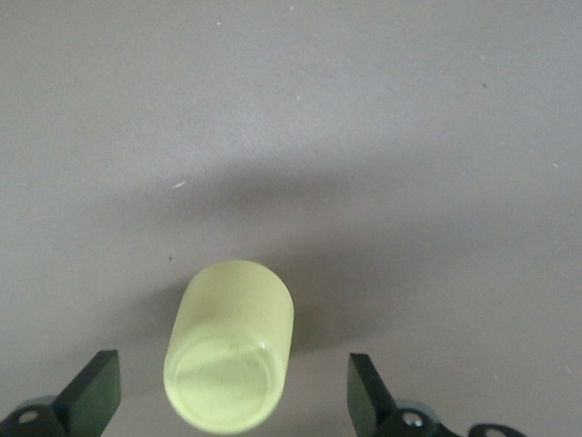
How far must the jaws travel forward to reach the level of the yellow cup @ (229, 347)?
0.8 centimetres
